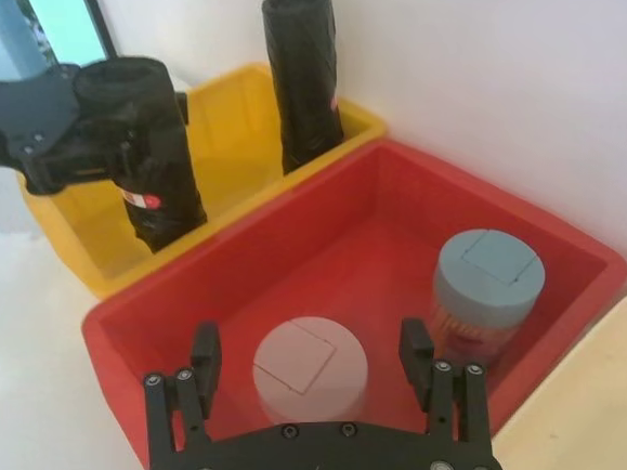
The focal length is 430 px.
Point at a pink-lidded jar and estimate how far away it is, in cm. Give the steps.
Position in the image: (307, 367)
Endpoints: (253, 371), (368, 365)
Apparent size = sqrt((368 - 253)^2 + (371 - 365)^2) = 115 px
True size: about 4.9 cm
Distance = focal length * true size / apparent size = 430 * 4.9 / 115 = 18.3 cm
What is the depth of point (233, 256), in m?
0.27
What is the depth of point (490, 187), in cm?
27.1
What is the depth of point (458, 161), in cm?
30.2
